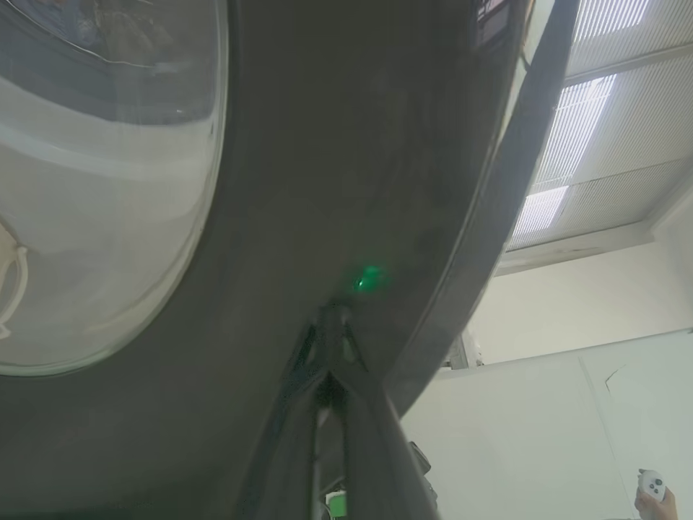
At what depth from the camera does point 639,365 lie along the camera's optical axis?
115.4cm

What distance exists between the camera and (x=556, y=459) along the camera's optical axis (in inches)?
45.26

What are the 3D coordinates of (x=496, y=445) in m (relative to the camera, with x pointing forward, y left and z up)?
(1.212, -0.521, -0.645)

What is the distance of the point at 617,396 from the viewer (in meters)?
1.149

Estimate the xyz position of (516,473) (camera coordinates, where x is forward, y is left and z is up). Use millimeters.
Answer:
(1169, -573, -719)

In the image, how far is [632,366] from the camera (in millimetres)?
1161

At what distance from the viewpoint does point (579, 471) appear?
1.122m

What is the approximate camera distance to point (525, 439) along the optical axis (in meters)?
1.193

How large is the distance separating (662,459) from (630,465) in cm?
9.6

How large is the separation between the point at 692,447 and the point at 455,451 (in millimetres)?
727

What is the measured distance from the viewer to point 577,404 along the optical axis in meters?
1.179

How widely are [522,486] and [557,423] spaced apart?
0.239 metres

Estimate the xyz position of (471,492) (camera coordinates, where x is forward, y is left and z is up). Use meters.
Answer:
(1.187, -0.428, -0.794)

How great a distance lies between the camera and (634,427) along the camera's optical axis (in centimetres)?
111.1

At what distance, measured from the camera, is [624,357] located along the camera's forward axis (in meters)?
1.176
